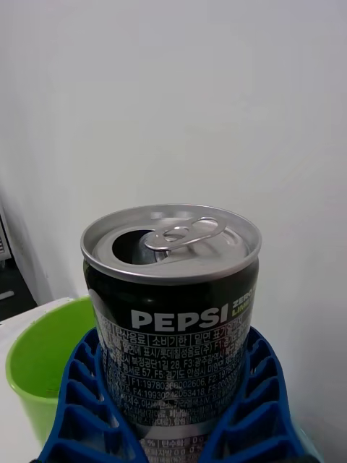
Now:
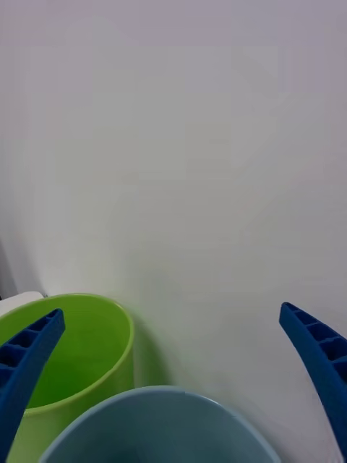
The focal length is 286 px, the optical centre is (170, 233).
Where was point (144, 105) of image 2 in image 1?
[162, 111]
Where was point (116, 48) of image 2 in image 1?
[134, 61]
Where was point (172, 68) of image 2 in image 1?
[186, 74]
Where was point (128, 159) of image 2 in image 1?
[150, 163]
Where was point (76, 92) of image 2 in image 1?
[100, 105]
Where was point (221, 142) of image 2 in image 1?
[236, 138]
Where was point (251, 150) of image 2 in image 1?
[265, 144]
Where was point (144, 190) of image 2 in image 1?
[167, 191]
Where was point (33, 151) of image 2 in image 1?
[63, 164]
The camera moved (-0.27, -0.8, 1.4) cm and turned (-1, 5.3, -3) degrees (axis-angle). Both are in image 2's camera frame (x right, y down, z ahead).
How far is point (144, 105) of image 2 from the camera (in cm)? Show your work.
Same point in image 1: (162, 111)
Lens distortion: small
Without the rotation = (162, 111) rotated by (1, -5.3, 3) degrees = (142, 103)
Parallax in x = 142 − 144 = -2 px, too small to triangulate
Depth by eye ≈ 24.0 cm
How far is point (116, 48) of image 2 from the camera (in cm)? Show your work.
Same point in image 1: (134, 61)
Lens distortion: small
Without the rotation = (134, 61) rotated by (1, -5.3, 3) degrees = (116, 49)
Parallax in y = 49 − 48 = 1 px, too small to triangulate
Depth by eye ≈ 25.1 cm
